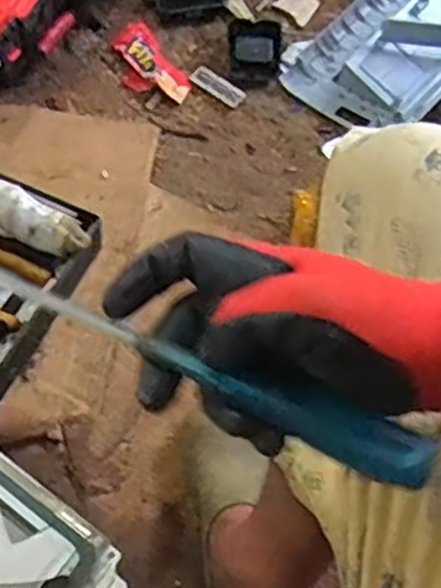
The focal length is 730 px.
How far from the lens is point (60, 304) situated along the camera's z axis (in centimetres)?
35.4

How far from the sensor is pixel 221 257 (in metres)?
0.346

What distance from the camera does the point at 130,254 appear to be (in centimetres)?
90.9

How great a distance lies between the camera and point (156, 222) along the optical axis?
3.043 ft

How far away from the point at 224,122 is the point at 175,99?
0.081 metres

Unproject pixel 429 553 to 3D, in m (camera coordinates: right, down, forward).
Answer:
(0.107, 0.134, 0.387)

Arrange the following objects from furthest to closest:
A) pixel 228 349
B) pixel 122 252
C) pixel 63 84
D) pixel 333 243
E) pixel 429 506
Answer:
pixel 63 84 → pixel 122 252 → pixel 333 243 → pixel 429 506 → pixel 228 349

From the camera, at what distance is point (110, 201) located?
944 mm

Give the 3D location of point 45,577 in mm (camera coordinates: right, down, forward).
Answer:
(-94, 152, 386)

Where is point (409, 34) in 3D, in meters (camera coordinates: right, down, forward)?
(0.266, -0.369, 1.055)

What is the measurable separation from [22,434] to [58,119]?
0.456m

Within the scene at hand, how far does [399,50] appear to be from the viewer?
3.476 ft

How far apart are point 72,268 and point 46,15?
2.083 ft

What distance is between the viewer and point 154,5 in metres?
1.125

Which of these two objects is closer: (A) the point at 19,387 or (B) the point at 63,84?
(A) the point at 19,387

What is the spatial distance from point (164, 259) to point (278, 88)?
806 millimetres

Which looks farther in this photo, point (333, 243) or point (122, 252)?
point (122, 252)

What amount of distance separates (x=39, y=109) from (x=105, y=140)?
12.0 cm

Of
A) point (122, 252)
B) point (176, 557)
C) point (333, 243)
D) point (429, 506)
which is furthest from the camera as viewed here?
point (122, 252)

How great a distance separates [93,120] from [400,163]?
2.159 ft

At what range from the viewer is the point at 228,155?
1.029 metres

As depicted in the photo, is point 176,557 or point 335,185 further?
point 176,557

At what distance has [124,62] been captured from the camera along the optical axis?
1.102 metres
